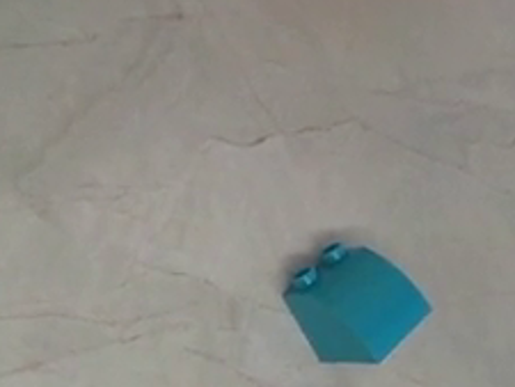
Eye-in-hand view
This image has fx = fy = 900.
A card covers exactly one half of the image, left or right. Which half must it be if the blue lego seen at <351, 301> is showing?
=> left
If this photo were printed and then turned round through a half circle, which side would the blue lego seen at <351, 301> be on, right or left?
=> left
